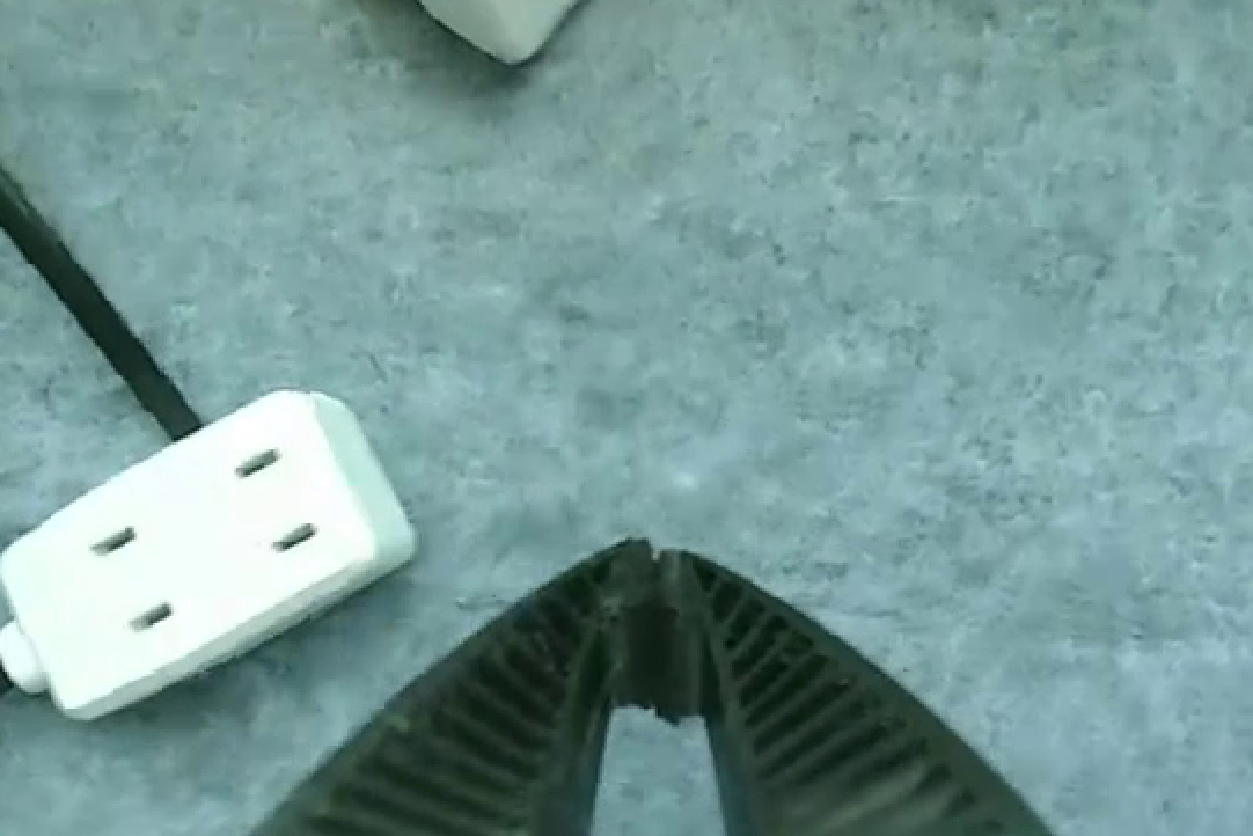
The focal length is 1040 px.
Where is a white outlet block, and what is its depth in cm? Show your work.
Pixel: (198, 550)
Endpoints: (137, 464), (239, 654)
Size in the image = sqrt((239 - 137)**2 + (654 - 464)**2) = 216 px
Actual size ~ 3.0 cm
Depth = focal length * actual size / size in the image = 1040 * 3.0 / 216 = 14.4 cm
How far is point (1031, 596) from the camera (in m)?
0.17
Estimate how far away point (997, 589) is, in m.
0.17
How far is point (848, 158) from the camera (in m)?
0.17
